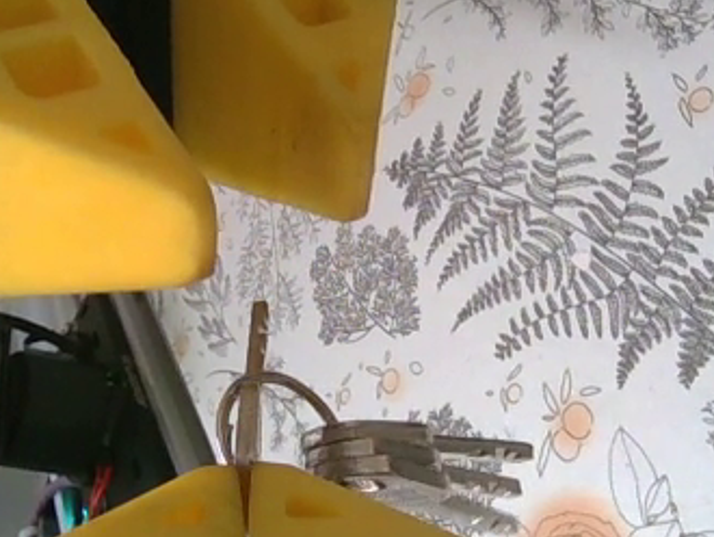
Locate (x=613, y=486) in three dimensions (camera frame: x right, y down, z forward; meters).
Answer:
(0.069, 0.059, 0.251)

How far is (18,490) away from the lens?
586mm

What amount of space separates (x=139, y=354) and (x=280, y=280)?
0.441ft

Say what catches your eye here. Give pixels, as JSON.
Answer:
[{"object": "single key", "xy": [256, 338]}]

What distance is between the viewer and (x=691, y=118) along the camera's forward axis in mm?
258

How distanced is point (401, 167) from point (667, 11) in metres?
0.12

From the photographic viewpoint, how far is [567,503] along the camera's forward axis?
0.855 feet

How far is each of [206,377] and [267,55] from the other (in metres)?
0.32

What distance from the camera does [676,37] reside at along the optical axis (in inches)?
10.54

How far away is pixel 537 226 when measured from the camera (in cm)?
29.2

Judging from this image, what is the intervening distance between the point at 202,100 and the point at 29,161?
5.5cm

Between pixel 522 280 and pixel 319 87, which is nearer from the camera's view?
pixel 319 87

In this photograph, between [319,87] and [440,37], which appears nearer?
[319,87]

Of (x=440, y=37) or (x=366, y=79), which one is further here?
(x=440, y=37)

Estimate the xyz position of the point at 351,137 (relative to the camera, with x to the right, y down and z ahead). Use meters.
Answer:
(-0.001, -0.018, 0.115)

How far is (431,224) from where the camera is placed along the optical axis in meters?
0.33

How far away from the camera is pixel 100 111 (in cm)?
9.9

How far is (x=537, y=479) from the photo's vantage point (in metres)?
0.27
